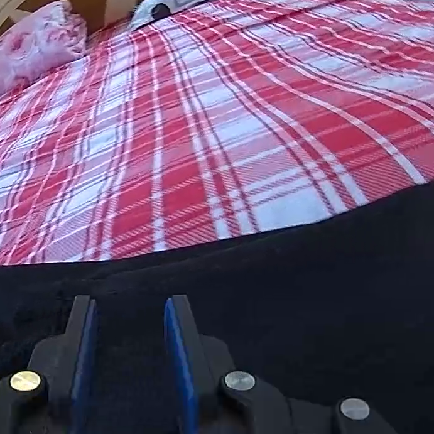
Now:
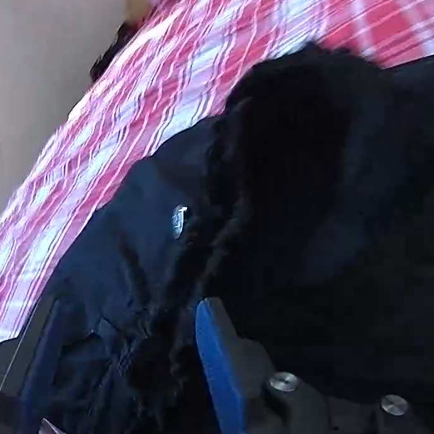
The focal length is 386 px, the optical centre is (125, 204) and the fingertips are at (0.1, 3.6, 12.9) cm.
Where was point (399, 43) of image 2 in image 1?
[191, 218]
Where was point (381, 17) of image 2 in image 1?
[180, 180]
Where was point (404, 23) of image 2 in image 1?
[201, 193]
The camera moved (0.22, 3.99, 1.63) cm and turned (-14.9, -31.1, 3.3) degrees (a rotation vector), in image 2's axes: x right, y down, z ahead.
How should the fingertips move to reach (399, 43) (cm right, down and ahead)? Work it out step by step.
Same point in image 1: (191, 218)
Lens distortion: too large to triangulate
Estimated depth: about 17.4 cm
Right of the camera: about 16.6 cm
Down from the camera: about -9.7 cm
Offset = (right, down, depth) - fingertips = (16.6, -9.7, 17.4) - (0.1, 3.6, 12.9) = (16.5, -13.3, 4.5) cm
Is that point where the fingertips would close? no
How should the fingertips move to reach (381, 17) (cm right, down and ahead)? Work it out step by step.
Same point in image 1: (180, 180)
Lens distortion: too large to triangulate
Estimated depth: about 21.1 cm
Right of the camera: about 18.7 cm
Down from the camera: about -13.7 cm
Offset = (right, down, depth) - fingertips = (18.7, -13.7, 21.1) - (0.1, 3.6, 12.9) = (18.6, -17.3, 8.2) cm
Is that point where the fingertips would close? no
